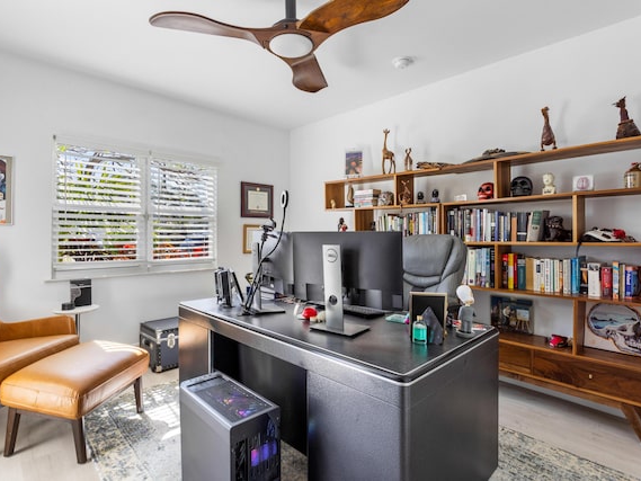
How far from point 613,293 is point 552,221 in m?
0.58

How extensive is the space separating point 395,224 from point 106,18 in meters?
2.74

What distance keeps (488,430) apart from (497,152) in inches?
79.0

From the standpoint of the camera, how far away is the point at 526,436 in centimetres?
223

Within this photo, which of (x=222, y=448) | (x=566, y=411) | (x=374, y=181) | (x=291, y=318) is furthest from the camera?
(x=374, y=181)

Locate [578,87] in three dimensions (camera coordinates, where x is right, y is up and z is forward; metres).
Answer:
(1.83, 1.09, 2.60)

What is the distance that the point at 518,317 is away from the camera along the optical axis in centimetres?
283

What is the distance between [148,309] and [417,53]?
3320 millimetres

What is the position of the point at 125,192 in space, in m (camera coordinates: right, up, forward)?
(-1.85, 0.46, 3.33)

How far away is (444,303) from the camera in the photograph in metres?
1.49

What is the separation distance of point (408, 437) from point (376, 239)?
2.57 feet

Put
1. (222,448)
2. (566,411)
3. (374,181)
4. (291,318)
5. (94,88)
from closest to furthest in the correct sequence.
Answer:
1. (222,448)
2. (291,318)
3. (566,411)
4. (94,88)
5. (374,181)

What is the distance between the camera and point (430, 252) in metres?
2.40

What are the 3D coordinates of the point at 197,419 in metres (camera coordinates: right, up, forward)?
(-0.54, -0.78, 1.54)

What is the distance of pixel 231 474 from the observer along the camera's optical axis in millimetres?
1362

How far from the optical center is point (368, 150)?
392 cm

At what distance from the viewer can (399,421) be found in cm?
115

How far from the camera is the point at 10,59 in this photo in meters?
2.72

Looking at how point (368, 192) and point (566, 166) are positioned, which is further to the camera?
point (368, 192)

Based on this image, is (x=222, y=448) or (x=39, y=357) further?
(x=39, y=357)

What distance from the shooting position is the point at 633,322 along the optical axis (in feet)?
7.72

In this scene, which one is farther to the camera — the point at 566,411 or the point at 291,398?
the point at 566,411

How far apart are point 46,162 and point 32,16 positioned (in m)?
1.11
